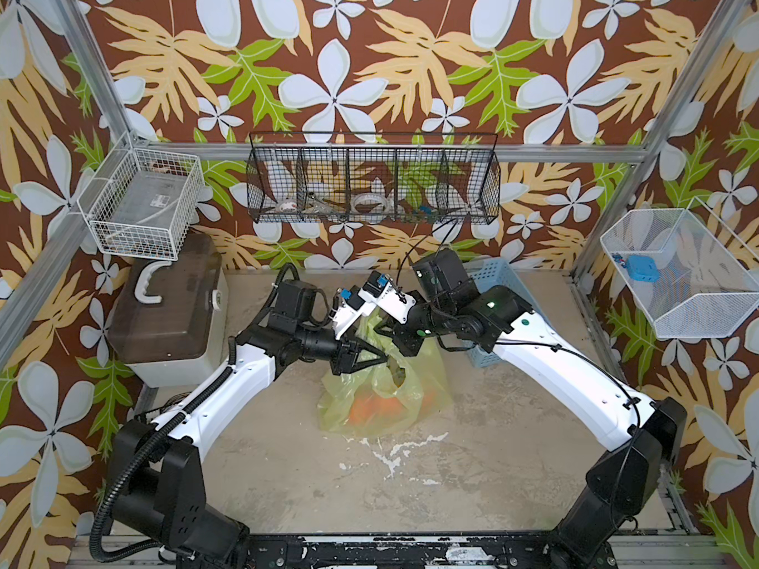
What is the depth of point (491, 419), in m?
0.939
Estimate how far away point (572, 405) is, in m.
0.491
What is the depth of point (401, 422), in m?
0.814
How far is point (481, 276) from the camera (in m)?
1.183
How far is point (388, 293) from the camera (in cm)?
64.9
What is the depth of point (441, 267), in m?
0.566
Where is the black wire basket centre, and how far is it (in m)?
(349, 178), 0.988 m
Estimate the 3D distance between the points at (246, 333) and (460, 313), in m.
0.325
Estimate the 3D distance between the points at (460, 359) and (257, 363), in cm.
45.2
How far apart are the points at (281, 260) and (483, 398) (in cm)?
70.1
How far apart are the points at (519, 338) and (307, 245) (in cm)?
80.3
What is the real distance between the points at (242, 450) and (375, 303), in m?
0.481
